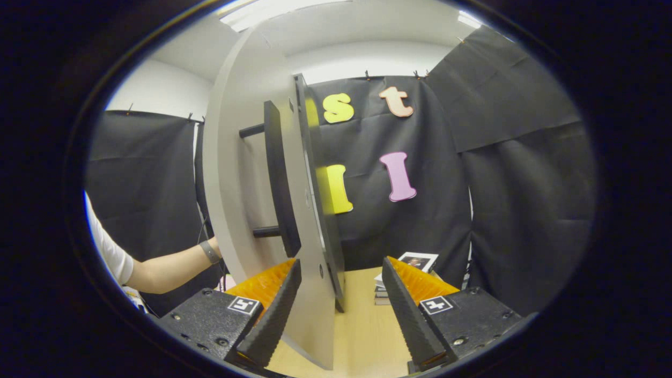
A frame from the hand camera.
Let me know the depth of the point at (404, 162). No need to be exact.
36 inches.
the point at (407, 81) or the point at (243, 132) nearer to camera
The point at (243, 132).
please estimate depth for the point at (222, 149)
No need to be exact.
4 inches.
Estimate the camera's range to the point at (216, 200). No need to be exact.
4 inches.
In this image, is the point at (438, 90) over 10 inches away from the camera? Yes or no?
Yes.
